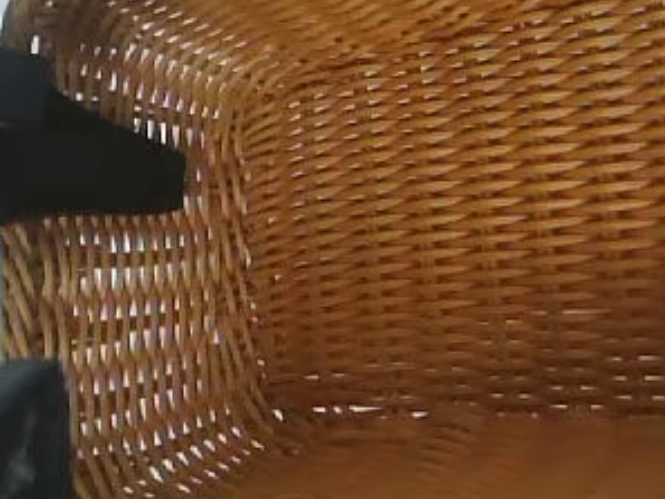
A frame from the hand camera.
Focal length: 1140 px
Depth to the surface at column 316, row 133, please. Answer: It's roughly 43.2 cm from the lens.
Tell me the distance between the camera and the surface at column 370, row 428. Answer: I'd estimate 39.6 cm.
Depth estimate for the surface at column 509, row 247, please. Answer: The surface at column 509, row 247 sits about 37.1 cm away.
